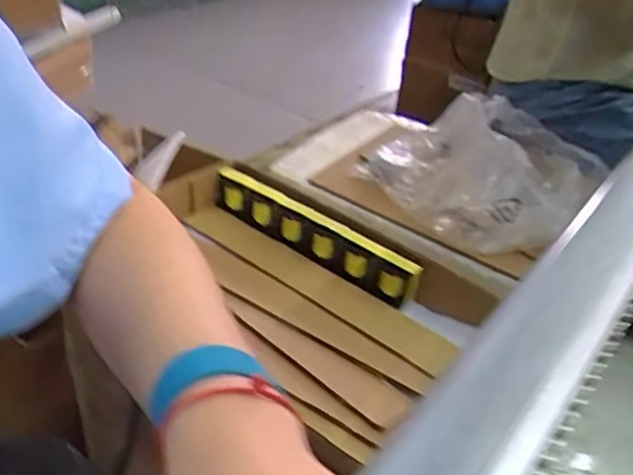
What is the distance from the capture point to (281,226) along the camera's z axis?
0.68m

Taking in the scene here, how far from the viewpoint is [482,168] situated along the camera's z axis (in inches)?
31.05

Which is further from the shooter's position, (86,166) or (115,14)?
(115,14)

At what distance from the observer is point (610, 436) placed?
15.43 inches

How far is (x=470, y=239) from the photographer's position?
0.75m

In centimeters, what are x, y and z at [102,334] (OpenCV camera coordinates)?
(-9.9, 4.5, 28.6)

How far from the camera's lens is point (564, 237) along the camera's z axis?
690 mm

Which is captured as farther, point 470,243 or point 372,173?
point 372,173

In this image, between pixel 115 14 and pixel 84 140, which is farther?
pixel 115 14

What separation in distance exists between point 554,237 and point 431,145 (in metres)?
0.25

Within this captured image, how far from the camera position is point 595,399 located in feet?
1.36

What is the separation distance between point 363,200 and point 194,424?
64.1 cm

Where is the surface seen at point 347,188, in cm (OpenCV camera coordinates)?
(4.3, -6.7, 84.2)

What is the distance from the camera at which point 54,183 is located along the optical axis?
0.26 metres

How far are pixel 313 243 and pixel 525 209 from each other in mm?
251

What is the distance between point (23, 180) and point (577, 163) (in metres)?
0.73

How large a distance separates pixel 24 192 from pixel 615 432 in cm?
37.0

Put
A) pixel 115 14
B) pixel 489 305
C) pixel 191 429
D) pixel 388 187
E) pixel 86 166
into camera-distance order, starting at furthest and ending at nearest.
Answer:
1. pixel 388 187
2. pixel 115 14
3. pixel 489 305
4. pixel 86 166
5. pixel 191 429

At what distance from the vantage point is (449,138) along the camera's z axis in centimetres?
88.6

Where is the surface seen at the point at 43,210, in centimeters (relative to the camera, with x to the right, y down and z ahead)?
(-11.4, -1.1, 25.9)

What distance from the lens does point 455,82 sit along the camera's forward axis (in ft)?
5.71

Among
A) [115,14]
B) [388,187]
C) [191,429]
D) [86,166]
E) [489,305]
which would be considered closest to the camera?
[191,429]

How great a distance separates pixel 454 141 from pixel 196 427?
0.75 meters
